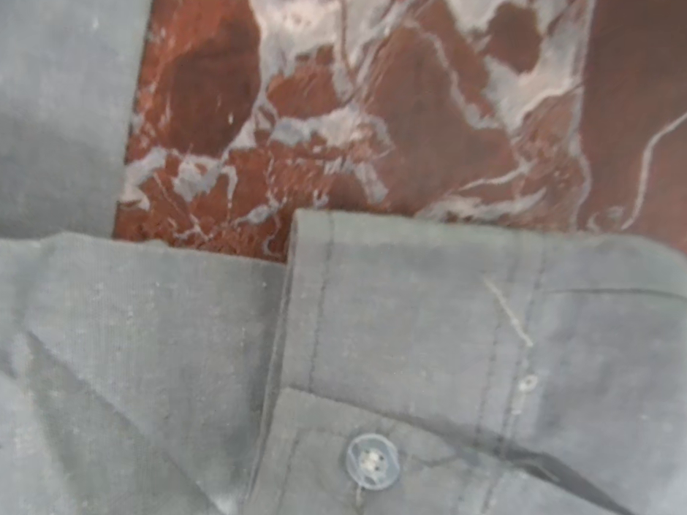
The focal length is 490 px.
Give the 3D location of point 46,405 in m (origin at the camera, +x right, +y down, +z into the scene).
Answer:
(-0.063, 0.029, 0.094)

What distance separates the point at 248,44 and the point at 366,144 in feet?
0.103

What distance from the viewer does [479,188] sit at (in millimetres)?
124

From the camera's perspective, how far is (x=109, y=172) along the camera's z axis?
0.310 feet

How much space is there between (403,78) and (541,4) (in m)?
0.034

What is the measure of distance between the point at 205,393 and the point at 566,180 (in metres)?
0.098

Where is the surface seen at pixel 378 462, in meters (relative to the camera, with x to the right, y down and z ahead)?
(0.007, 0.041, 0.106)

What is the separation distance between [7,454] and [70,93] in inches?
2.81

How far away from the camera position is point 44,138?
0.292 ft

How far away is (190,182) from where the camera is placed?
0.330ft

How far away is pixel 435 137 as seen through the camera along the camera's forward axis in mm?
118

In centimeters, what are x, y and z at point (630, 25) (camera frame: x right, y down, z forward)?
(6.2, -4.8, 12.9)

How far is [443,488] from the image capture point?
0.109m

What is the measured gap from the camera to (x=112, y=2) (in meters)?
0.090

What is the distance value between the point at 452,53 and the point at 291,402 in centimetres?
7.8

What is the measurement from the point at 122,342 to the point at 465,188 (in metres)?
0.084

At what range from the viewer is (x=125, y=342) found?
0.099 metres

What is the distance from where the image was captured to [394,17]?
109 millimetres
